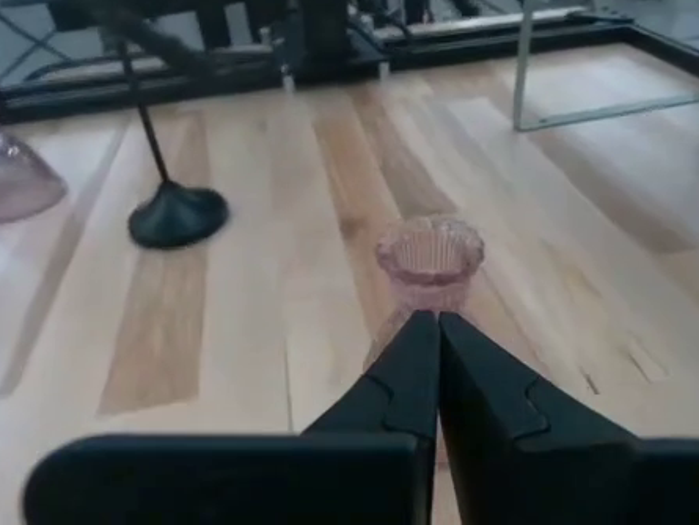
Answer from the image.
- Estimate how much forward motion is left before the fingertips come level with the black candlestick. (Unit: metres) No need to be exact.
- 0.24 metres
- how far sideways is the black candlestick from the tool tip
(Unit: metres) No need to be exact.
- 0.15 metres left
